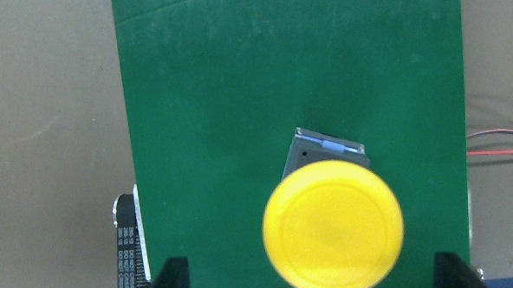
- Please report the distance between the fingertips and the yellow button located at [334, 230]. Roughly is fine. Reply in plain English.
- The gap from the gripper tips to the yellow button located at [334, 230] is around 0.04 meters.
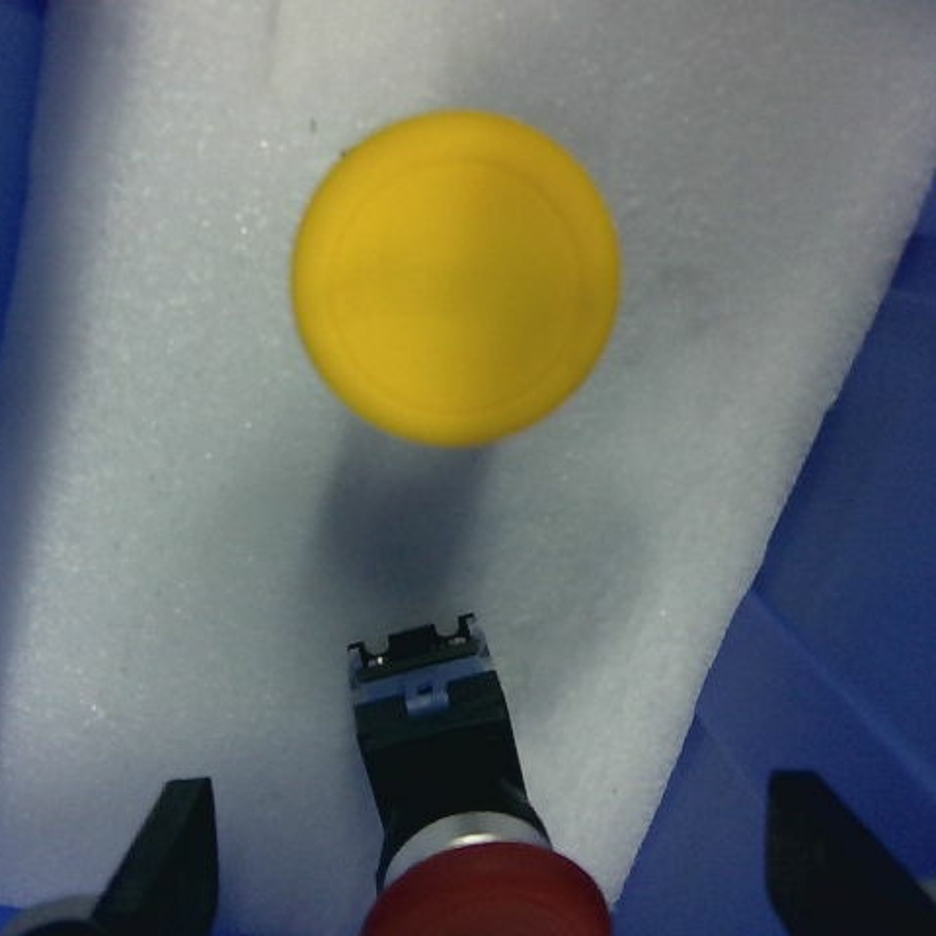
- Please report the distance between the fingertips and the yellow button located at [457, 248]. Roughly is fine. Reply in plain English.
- The gap from the gripper tips to the yellow button located at [457, 248] is around 0.10 meters.
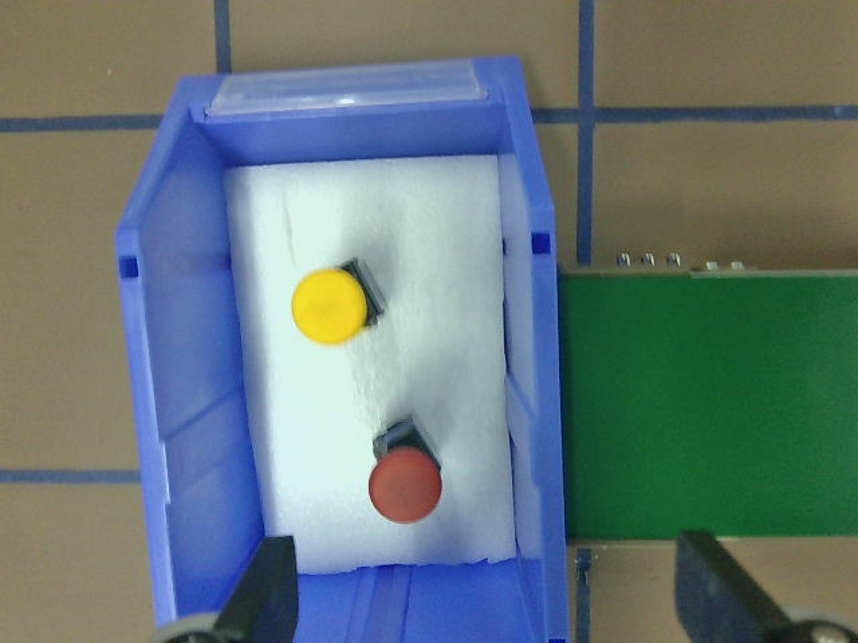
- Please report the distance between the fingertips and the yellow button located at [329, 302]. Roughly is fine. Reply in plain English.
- The gap from the gripper tips to the yellow button located at [329, 302] is around 0.19 meters.
